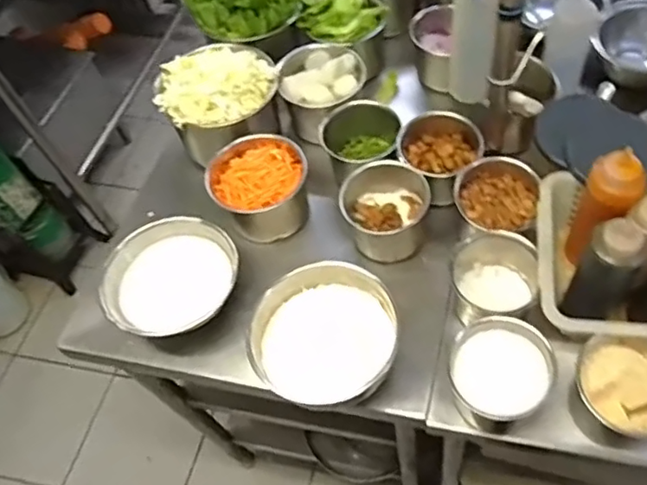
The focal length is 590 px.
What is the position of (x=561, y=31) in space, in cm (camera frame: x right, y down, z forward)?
(37.3, -33.0, 87.8)

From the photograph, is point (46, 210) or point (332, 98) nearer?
point (332, 98)

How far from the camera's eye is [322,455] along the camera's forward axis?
135.7 cm

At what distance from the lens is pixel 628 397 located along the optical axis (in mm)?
659

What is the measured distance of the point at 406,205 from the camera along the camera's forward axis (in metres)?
0.860

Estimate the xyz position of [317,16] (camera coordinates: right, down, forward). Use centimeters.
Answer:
(-0.4, -37.4, 98.9)

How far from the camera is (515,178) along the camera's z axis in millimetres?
818

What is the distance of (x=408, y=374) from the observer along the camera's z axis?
862 mm

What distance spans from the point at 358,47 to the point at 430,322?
47.3 cm

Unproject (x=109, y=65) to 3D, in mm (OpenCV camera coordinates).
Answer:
(-764, -650, 2306)

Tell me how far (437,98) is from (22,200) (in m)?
1.255

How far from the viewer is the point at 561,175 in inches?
31.30

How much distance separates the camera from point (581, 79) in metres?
0.973

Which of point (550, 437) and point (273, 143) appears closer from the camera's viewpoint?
point (550, 437)

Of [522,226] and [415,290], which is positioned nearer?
[522,226]

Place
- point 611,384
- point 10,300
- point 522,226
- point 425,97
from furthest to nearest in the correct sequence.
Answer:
point 10,300
point 425,97
point 522,226
point 611,384

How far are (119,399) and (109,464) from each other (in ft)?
0.537

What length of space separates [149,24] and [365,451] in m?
1.715

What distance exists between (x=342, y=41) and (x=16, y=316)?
140.6cm

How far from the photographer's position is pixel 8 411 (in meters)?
1.842

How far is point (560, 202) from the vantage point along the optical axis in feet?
2.664

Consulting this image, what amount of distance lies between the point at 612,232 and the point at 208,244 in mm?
520

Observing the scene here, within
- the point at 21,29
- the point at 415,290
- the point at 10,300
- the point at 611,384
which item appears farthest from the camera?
the point at 21,29
